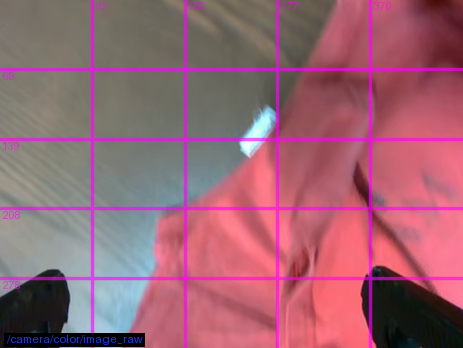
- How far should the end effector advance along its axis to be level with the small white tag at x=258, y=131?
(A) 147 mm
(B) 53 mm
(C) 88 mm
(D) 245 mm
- (A)
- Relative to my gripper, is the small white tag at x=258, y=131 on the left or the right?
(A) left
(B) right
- (B)
